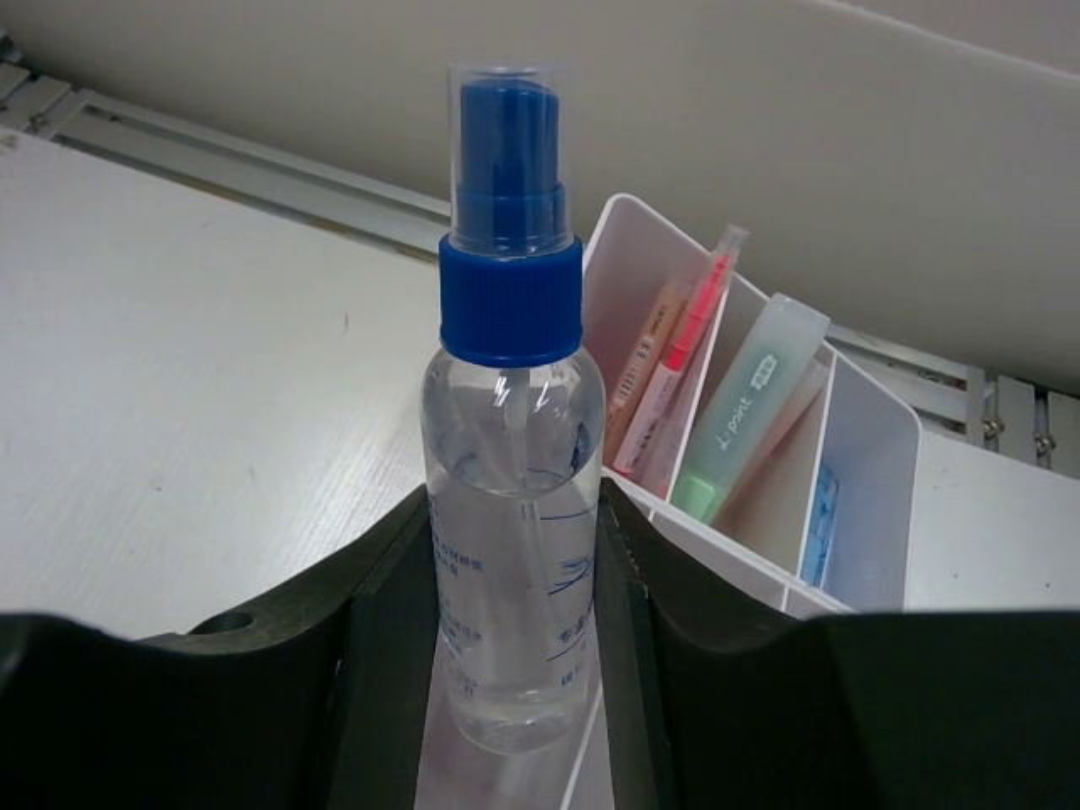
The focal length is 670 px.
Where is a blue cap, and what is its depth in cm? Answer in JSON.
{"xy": [512, 252], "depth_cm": 9.8}
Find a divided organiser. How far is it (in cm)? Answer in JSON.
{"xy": [856, 431], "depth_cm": 28.8}
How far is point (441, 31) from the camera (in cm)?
33.1
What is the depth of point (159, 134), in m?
0.421
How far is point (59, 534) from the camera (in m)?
0.288
